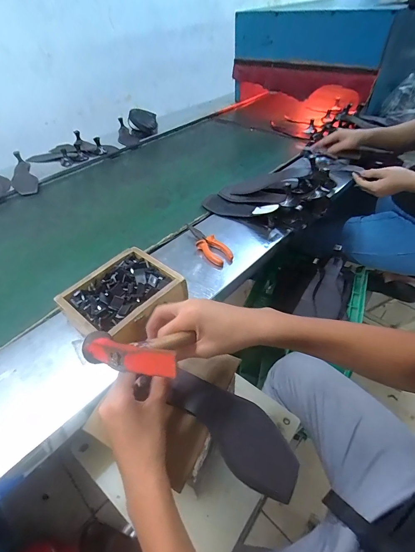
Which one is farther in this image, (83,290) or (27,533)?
(27,533)

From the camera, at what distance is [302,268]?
0.898m

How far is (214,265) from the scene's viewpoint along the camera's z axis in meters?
0.621

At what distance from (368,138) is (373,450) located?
832 mm

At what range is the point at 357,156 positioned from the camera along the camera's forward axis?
89.2 cm

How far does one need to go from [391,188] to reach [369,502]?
0.639 metres

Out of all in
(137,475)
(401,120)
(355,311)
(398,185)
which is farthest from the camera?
(401,120)

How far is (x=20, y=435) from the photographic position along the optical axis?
40.6 centimetres

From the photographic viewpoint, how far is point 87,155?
1.082 meters

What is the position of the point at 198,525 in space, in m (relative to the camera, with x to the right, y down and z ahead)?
(-0.013, 0.358, 0.414)

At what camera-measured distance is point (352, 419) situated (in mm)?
541

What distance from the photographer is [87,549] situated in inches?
35.08

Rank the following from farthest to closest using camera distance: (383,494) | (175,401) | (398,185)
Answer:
(398,185), (383,494), (175,401)

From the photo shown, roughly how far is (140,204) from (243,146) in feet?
1.833

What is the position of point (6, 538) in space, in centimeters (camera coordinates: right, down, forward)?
(-58.0, 75.7, 83.3)

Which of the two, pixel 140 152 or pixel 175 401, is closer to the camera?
pixel 175 401

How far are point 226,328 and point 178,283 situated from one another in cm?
19.3

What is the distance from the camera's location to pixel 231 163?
3.394ft

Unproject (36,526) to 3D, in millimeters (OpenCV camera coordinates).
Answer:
(-542, 796, 918)

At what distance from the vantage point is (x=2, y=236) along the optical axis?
30.11 inches

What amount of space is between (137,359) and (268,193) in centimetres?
59.3

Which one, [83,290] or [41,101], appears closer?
[83,290]

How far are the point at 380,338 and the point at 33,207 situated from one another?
2.983ft
